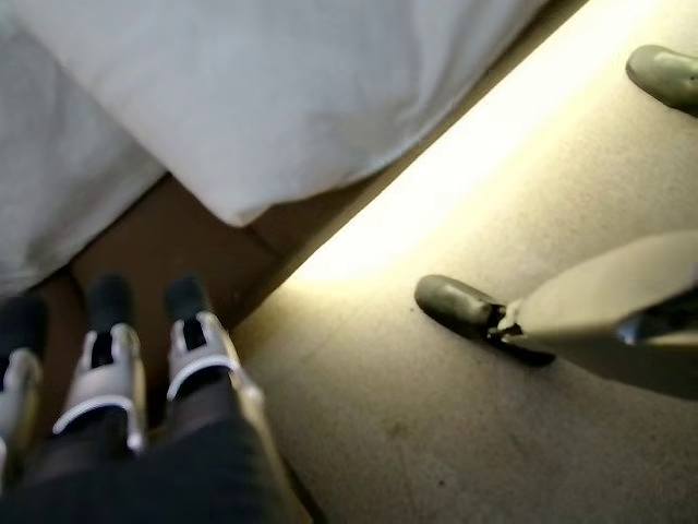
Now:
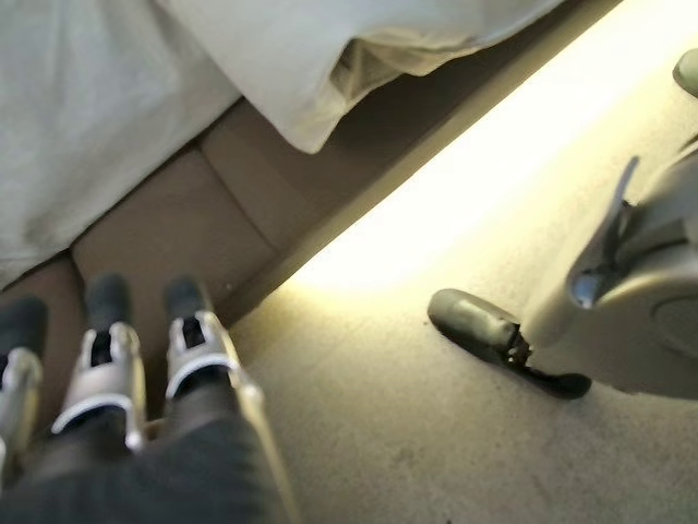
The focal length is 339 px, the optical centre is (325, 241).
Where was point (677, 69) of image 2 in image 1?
[629, 65]
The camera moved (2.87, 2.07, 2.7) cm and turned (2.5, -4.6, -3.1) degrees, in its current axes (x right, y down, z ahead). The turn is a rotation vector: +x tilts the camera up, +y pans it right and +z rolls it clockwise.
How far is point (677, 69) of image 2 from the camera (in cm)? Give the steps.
Same point in image 1: (629, 65)
Lens distortion: too large to triangulate
Depth: about 51.0 cm
